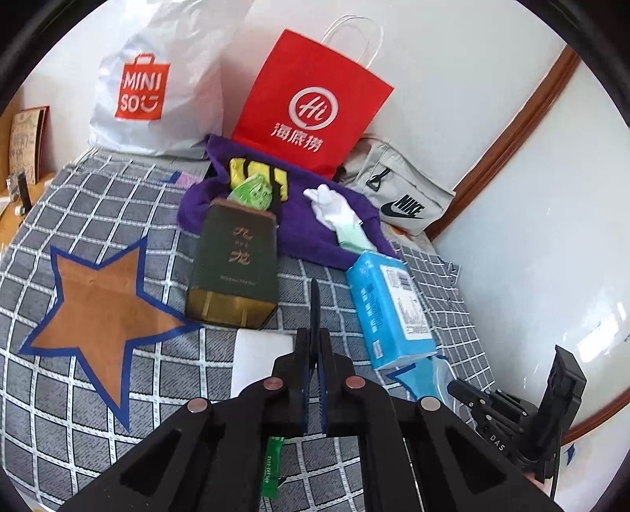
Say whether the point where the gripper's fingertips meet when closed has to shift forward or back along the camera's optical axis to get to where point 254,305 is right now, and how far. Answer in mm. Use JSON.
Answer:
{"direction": "forward", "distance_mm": 71}

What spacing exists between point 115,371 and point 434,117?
0.80 m

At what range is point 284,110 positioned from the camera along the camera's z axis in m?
0.35

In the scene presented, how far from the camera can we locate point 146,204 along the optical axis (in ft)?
0.83

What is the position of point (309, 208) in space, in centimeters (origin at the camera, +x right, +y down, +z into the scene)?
(-0.3, -11.7, 42.6)

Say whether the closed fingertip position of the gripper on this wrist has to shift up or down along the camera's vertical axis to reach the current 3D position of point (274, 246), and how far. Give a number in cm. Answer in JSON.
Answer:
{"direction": "up", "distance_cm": 6.3}

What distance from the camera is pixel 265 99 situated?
1.077ft

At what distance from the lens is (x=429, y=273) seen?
21.66 inches

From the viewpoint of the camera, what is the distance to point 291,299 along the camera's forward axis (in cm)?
29.4

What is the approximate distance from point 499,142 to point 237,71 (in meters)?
0.80

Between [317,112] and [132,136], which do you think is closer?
[132,136]

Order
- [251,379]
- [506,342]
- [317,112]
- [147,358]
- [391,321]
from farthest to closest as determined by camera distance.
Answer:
[506,342], [317,112], [391,321], [251,379], [147,358]

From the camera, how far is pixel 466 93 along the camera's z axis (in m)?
0.42

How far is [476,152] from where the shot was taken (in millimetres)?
591

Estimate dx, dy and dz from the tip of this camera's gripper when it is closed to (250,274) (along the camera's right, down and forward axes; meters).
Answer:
(-0.052, -0.034, 0.074)

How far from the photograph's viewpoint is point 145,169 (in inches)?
11.01

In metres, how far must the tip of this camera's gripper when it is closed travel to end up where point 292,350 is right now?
0.13

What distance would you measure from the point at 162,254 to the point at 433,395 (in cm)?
41.7

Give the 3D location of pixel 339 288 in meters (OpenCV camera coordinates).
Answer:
(0.040, 0.020, 0.347)

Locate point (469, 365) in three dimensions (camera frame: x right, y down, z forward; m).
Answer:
(0.338, 0.195, 0.408)

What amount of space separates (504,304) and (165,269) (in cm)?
81.0

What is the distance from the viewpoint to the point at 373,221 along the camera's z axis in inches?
18.63

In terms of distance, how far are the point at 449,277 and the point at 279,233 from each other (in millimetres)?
521

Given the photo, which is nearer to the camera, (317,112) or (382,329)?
(382,329)

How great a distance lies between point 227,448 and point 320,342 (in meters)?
0.07

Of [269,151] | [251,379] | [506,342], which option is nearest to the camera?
[251,379]
